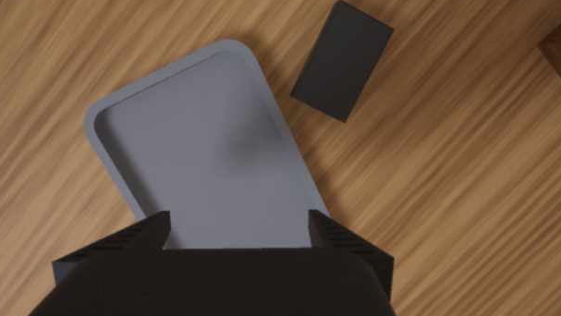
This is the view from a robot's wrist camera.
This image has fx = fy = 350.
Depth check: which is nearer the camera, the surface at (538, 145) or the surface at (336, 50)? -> That would be the surface at (336, 50).
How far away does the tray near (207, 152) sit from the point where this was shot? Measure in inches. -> I'd estimate 8.0in.
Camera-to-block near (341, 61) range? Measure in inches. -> About 7.2in.
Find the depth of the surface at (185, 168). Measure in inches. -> About 8.0in from the camera.
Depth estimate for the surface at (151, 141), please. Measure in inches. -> Depth: 7.8in.
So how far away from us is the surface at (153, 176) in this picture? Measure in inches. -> 8.0in.
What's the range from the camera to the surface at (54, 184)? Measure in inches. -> Maybe 8.0in.
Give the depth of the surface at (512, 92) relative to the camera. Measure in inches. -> Roughly 8.2in from the viewpoint.
